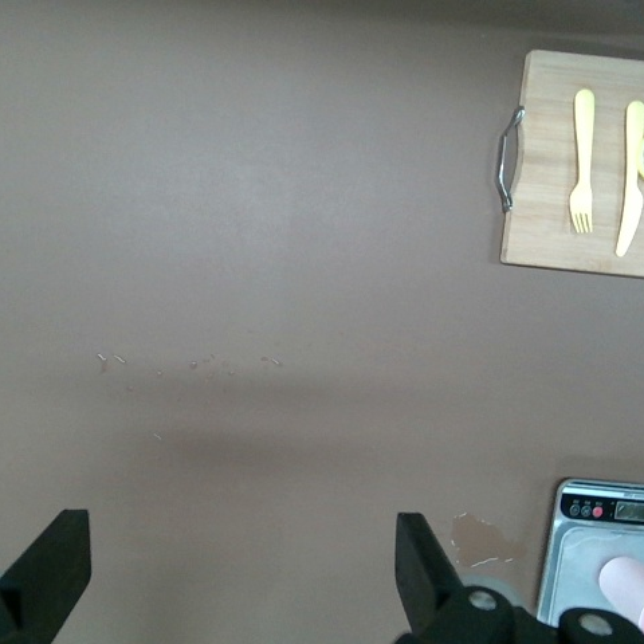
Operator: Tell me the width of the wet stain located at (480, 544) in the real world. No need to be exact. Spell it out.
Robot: Fifty-seven millimetres.
